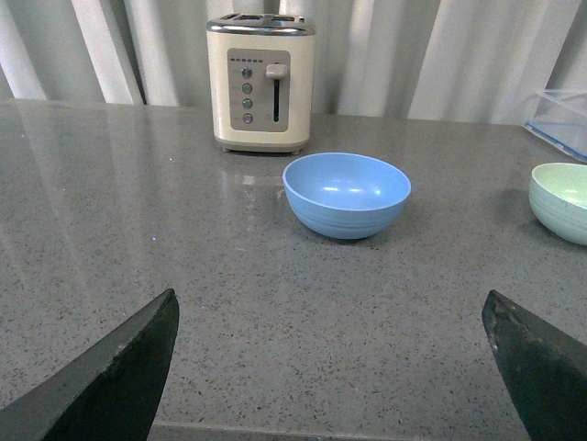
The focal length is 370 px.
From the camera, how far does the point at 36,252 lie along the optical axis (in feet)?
1.158

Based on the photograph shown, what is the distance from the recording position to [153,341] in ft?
0.275

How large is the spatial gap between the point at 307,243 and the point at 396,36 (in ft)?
1.718

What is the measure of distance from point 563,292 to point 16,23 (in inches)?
38.97

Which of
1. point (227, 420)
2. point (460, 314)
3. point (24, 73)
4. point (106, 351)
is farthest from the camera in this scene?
point (24, 73)

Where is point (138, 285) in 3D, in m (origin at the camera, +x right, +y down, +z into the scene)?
(-0.134, 0.051, 0.317)

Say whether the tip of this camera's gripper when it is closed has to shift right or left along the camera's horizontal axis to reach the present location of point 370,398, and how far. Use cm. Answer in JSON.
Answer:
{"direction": "right", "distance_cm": 4.1}

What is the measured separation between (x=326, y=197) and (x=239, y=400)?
26.4 centimetres

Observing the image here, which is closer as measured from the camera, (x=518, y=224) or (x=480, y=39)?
(x=518, y=224)

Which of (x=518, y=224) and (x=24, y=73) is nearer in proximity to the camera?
(x=518, y=224)

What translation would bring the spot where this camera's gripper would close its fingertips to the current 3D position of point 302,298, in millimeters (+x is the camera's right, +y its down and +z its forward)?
(-1, 40, 210)

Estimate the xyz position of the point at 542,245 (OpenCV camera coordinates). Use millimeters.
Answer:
(267, 21, 388)

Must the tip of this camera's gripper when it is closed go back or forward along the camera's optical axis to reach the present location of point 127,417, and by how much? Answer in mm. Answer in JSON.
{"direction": "back", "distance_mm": 26}

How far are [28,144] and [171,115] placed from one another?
259 mm

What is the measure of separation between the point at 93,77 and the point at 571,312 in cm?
91.3

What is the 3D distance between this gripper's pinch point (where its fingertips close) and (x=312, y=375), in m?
0.166

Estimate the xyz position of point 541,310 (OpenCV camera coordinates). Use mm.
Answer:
(211, 71, 308)

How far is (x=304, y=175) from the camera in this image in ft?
1.398

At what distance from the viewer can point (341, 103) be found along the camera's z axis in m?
0.763

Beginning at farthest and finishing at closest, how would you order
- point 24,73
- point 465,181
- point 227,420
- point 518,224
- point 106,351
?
point 24,73
point 465,181
point 518,224
point 227,420
point 106,351

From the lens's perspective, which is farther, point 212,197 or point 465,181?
point 465,181

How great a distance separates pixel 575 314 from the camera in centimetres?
30.4

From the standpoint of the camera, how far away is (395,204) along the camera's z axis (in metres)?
0.343

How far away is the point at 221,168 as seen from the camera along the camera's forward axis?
1.759ft

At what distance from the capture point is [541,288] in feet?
1.084

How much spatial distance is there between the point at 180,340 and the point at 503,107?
79.5 cm

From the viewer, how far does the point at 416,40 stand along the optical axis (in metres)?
0.716
